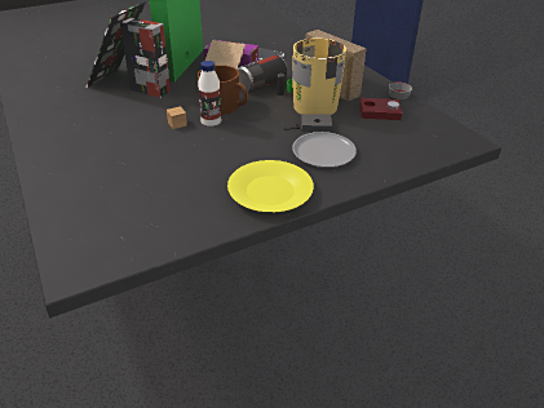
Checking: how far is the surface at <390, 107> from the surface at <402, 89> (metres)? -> 0.142
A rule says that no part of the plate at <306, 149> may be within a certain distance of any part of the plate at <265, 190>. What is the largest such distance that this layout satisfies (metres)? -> 0.030
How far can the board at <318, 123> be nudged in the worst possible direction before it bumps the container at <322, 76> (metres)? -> 0.013
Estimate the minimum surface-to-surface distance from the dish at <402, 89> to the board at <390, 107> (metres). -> 0.033
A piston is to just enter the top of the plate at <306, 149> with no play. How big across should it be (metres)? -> 0.124
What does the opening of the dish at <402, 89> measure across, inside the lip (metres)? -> 0.052
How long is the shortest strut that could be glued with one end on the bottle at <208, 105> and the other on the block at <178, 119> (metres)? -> 0.035
